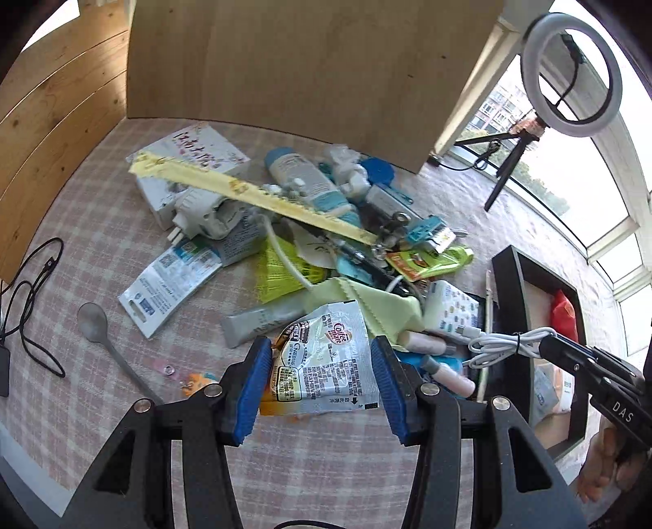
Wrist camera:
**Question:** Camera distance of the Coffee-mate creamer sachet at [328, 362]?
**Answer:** approx. 4.6 inches

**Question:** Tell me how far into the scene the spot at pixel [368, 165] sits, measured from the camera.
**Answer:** approx. 12.6 inches

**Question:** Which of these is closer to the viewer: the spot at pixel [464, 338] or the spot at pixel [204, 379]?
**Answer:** the spot at pixel [204, 379]

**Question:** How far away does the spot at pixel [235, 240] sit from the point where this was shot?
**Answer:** approx. 9.2 inches

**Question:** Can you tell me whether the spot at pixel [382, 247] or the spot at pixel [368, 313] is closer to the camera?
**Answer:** the spot at pixel [368, 313]

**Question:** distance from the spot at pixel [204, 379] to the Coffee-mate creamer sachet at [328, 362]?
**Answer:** approx. 4.7 inches

